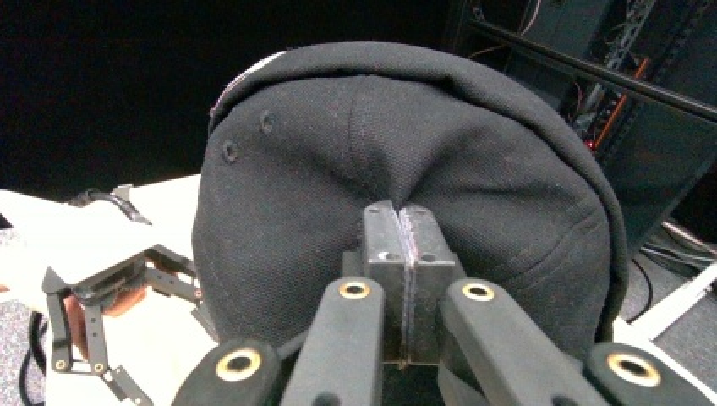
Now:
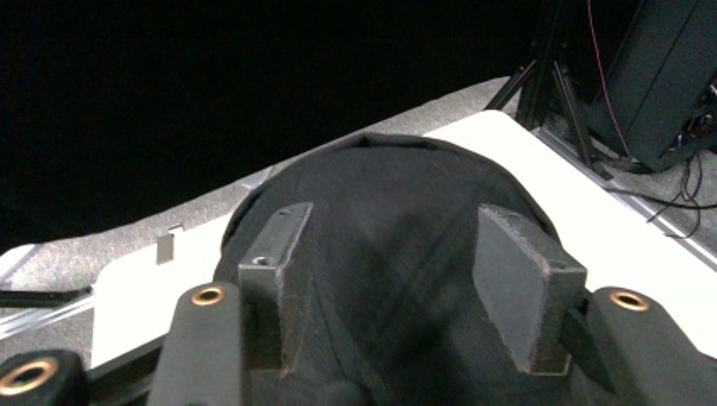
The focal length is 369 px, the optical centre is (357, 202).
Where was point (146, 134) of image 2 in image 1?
[72, 133]
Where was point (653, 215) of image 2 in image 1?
hidden
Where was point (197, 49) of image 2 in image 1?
[145, 66]
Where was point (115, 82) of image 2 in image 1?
[55, 78]
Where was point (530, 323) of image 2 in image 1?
on the gripper
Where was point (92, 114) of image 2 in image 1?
[18, 103]
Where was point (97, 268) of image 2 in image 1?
out of view
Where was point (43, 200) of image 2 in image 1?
out of view
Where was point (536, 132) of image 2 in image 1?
hidden
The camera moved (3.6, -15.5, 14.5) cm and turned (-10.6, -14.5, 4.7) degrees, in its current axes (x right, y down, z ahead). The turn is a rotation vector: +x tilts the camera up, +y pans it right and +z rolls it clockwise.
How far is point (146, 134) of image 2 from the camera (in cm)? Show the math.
Same point in image 1: (72, 133)
Lens distortion: small
Corrected for the turn = (72, 133) rotated by (10.6, 14.5, -4.7) degrees = (184, 93)
Disparity in y = 93 − 134 = -41 px
Pixels from centre = 93 − 202 = -109 px
Depth = (focal length × move down − pixels from centre × move ahead) ÷ disparity = (369 × (-15.5) − (-109) × 14.5) ÷ (-41) = (-5719.5 − (-1580.5)) ÷ (-41) = -4139 ÷ (-41) = 101.0 cm
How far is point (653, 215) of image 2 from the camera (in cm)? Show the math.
Same point in image 1: hidden, so can't triangulate
Depth by eye ≈ 115.3 cm
